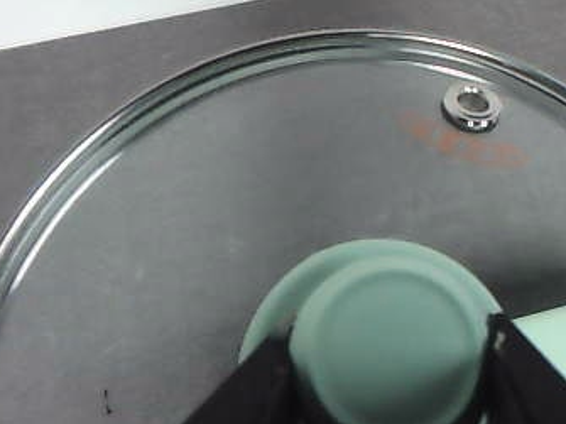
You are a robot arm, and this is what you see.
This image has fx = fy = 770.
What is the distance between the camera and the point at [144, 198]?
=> About 17.6 centimetres
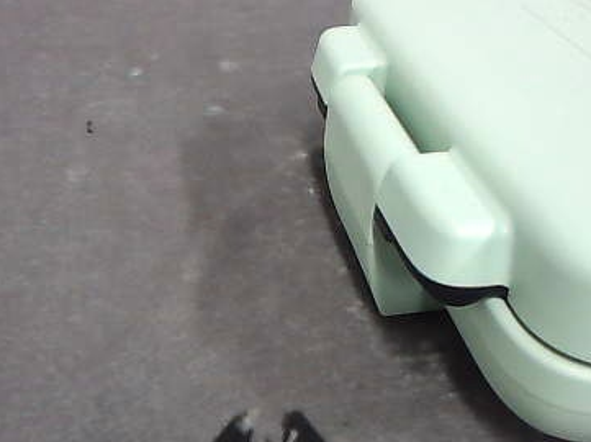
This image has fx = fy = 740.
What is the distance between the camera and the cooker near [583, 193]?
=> About 21.8 centimetres
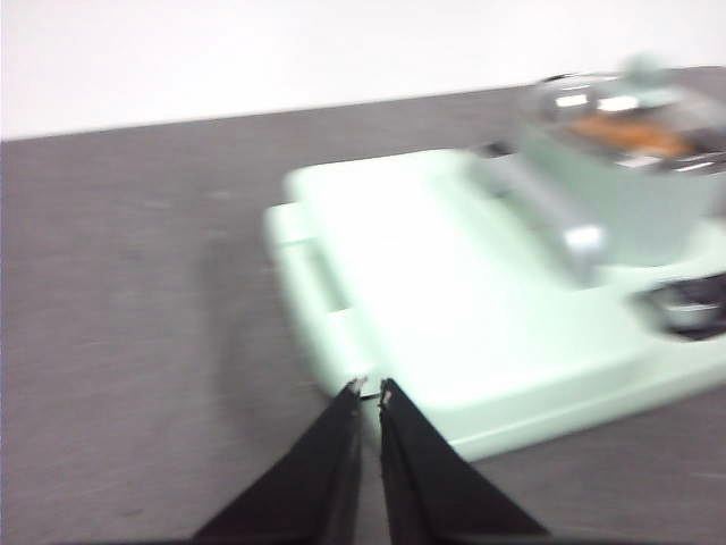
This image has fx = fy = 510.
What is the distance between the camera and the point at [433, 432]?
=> About 9.4 centimetres
